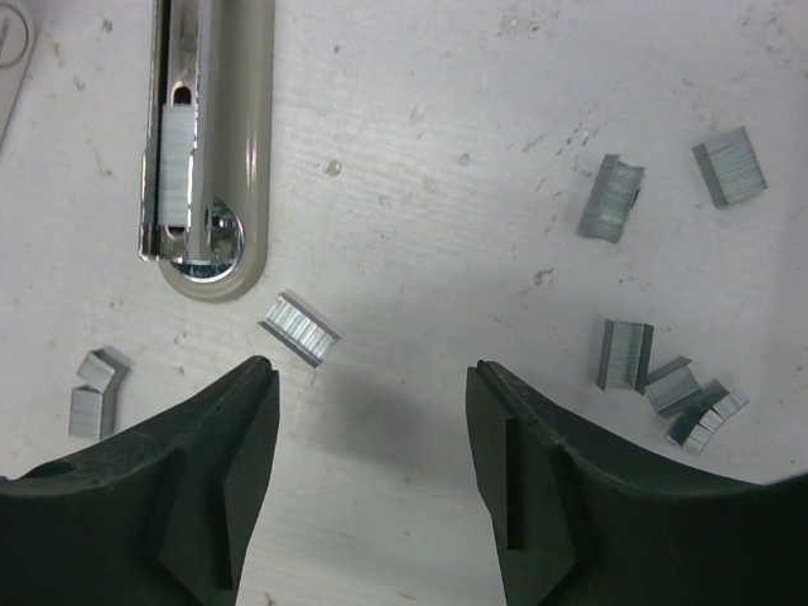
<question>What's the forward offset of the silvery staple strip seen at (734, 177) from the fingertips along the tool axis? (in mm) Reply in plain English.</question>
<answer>The axial distance from the jaws to the silvery staple strip seen at (734, 177) is 51 mm.</answer>
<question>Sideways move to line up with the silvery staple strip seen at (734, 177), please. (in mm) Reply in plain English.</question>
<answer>Laterally, the silvery staple strip seen at (734, 177) lies away from the gripper tips by 109 mm right.</answer>
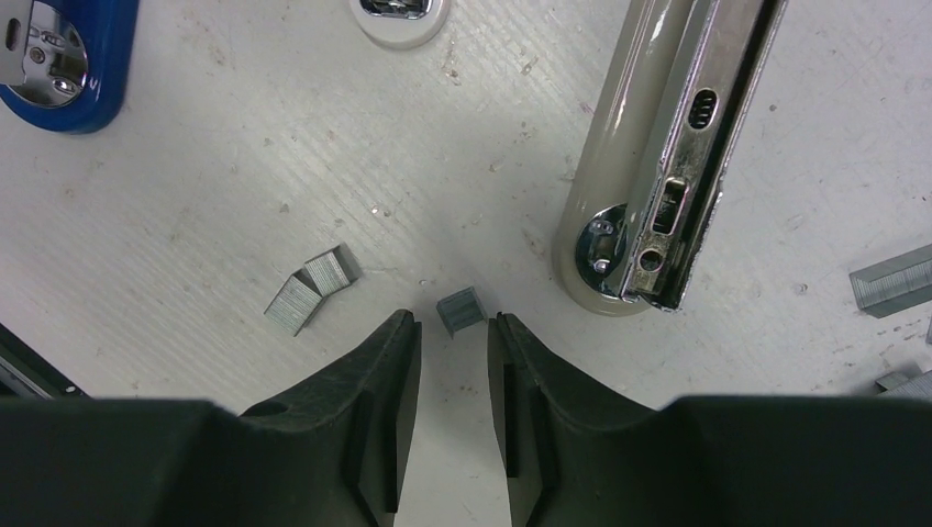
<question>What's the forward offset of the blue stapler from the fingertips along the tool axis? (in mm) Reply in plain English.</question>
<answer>The axial distance from the jaws to the blue stapler is 48 mm.</answer>
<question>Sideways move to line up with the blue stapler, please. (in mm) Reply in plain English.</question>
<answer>Laterally, the blue stapler lies away from the gripper tips by 107 mm left.</answer>
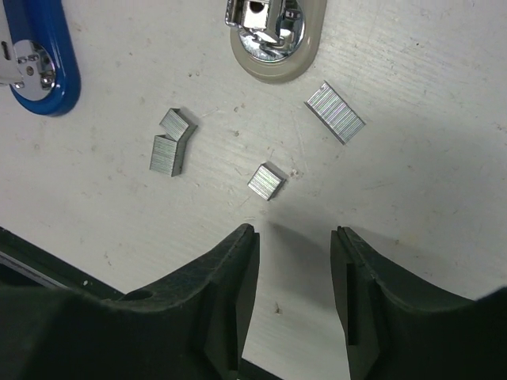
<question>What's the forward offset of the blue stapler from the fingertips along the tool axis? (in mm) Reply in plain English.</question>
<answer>The axial distance from the jaws to the blue stapler is 70 mm.</answer>
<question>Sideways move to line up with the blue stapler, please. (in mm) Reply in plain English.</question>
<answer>Laterally, the blue stapler lies away from the gripper tips by 127 mm left.</answer>
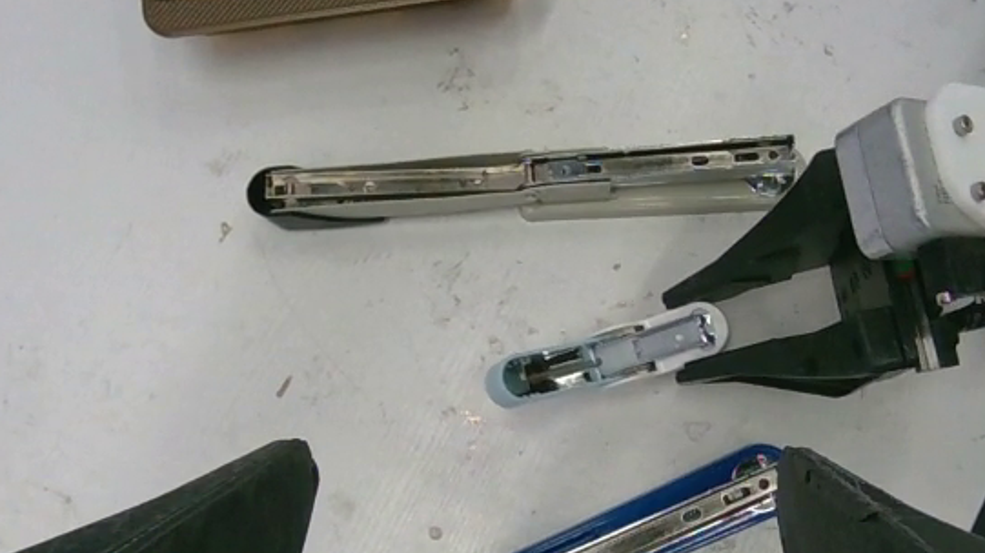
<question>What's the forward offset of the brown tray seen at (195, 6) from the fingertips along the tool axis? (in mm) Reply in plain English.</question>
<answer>The axial distance from the jaws to the brown tray is 304 mm.</answer>
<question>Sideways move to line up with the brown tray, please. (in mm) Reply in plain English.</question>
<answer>Laterally, the brown tray lies away from the gripper tips by 185 mm left.</answer>
